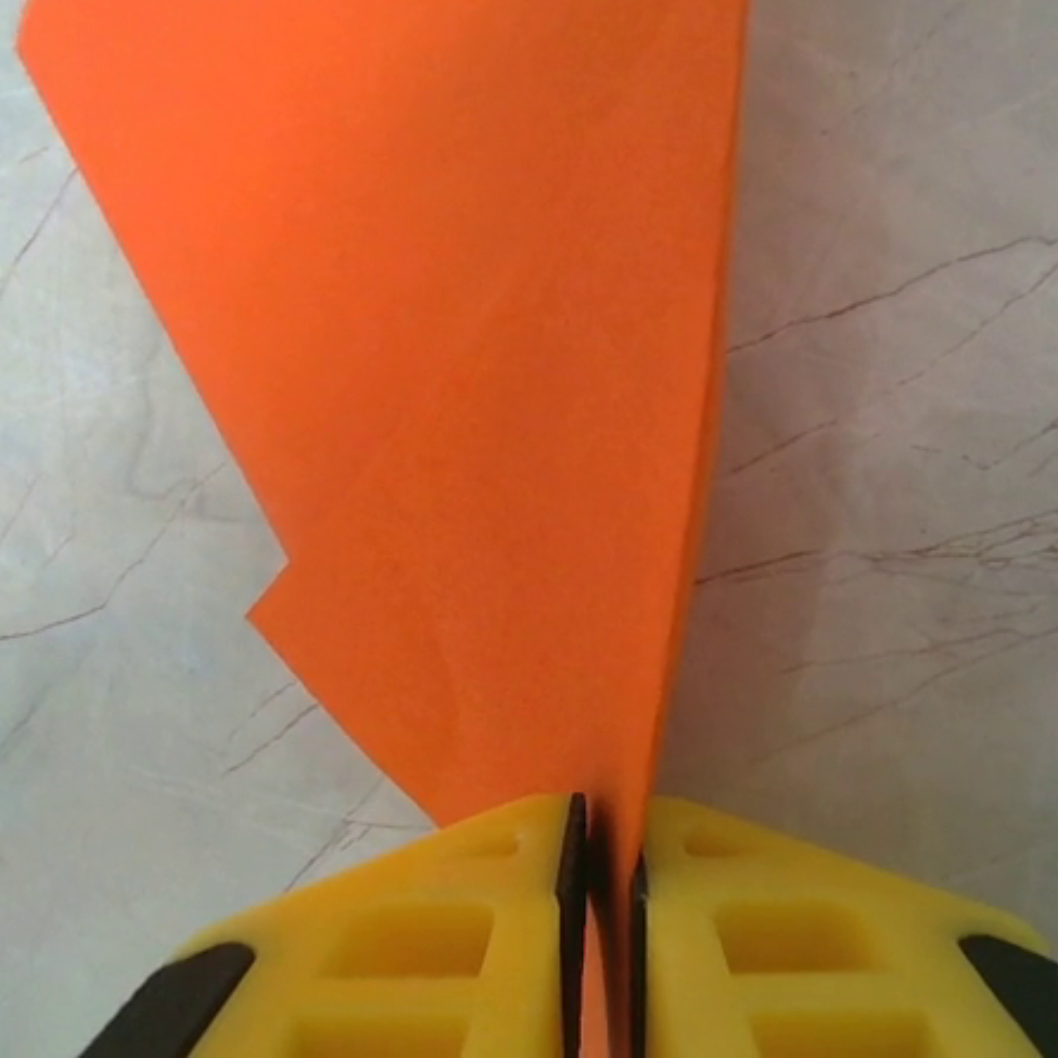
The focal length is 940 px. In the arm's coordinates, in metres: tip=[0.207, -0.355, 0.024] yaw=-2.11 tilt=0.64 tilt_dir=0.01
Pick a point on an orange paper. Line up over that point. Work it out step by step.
Orange paper: at (409, 167)
Going straight down, the gripper lands at: (601, 844)
Offset right in the picture ≈ -0.026 m
Offset up in the picture ≈ 0.077 m
Picture right, in the arm's axes = (cos(yaw), sin(yaw)) = (cos(-2.11), sin(-2.11)) = (-0.513, -0.858)
Picture up, in the arm's axes = (-sin(yaw), cos(yaw)) = (0.858, -0.513)
Move = offset right · picture right + offset up · picture up = -0.026 · (-0.513, -0.858) + 0.077 · (0.858, -0.513) = (0.079, -0.017) m
Target = tip + move = (0.207, -0.355) + (0.079, -0.017) = (0.286, -0.372) m
Length of the move = √(0.079² + (-0.017)²) = 0.081 m
Lined up before the move (within 0.02 m)? 0.081 ≥ 0.02, so no
